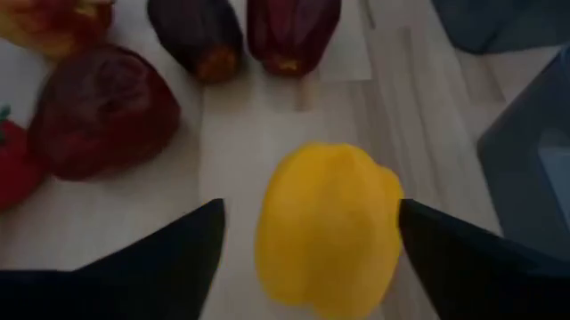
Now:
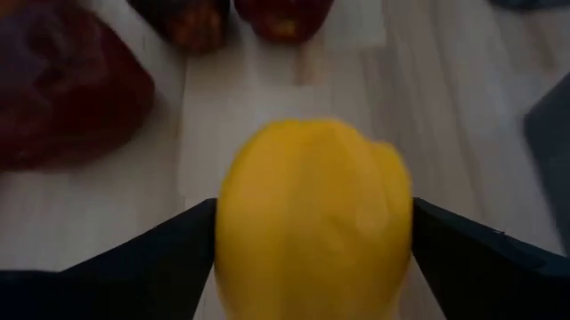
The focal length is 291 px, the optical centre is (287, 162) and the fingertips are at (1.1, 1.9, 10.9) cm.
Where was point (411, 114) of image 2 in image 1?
[390, 134]
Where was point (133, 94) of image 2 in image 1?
[165, 118]
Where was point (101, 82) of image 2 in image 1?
[144, 110]
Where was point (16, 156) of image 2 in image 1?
[76, 168]
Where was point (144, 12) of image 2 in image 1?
[173, 52]
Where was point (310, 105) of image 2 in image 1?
[308, 127]
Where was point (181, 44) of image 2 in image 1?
[203, 77]
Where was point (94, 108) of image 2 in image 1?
[137, 130]
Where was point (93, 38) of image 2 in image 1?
[141, 77]
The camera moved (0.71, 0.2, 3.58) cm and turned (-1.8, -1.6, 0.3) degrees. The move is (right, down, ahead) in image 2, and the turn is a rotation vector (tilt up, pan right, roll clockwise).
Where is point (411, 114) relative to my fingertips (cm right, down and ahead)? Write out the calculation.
Same point in image 1: (390, 134)
Lens distortion: small
With the camera's turn undone = (390, 134) rotated by (1.8, 1.6, -0.3) degrees = (399, 124)
Parallax in x = 399 - 411 = -12 px
Pixels from centre = 399 - 287 = 112 px
Depth = (focal length * move right - pixels from centre * move ahead) / parallax = (291 * 0.71 - 112 * 3.58) / (-12) = (206.61 - 400.96) / (-12) = -194.35 / (-12) = 16.2 cm
Right of the camera = (x - centre x) * depth / focal length = (411 - 287) * 16.2 / 291 = 6.9 cm
Down from the camera = (y - centre y) * depth / focal length = (114 - 162) * 16.2 / 291 = -2.7 cm
Offset = (right, down, depth) - fingertips = (6.9, -2.7, 16.2) - (1.1, 1.9, 10.9) = (5.8, -4.6, 5.3) cm
Is that point where the fingertips would close? no
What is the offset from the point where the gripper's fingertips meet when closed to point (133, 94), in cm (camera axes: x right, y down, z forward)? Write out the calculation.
Same point in image 1: (165, 118)
Lens distortion: small
With the camera's turn undone = (165, 118) rotated by (1.8, 1.6, -0.3) degrees = (174, 110)
Parallax in x = 174 - 133 = 41 px
Pixels from centre = 174 - 287 = -113 px
Depth = (focal length * move right - pixels from centre * move ahead) / parallax = (291 * 0.71 - (-113) * 3.58) / 41 = (206.61 - (-404.54)) / 41 = 611.15 / 41 = 14.9 cm
Right of the camera = (x - centre x) * depth / focal length = (133 - 287) * 14.9 / 291 = -7.9 cm
Down from the camera = (y - centre y) * depth / focal length = (94 - 162) * 14.9 / 291 = -3.5 cm
Offset = (right, down, depth) - fingertips = (-7.9, -3.5, 14.9) - (1.1, 1.9, 10.9) = (-9.0, -5.4, 4.0) cm
Is that point where the fingertips would close? no
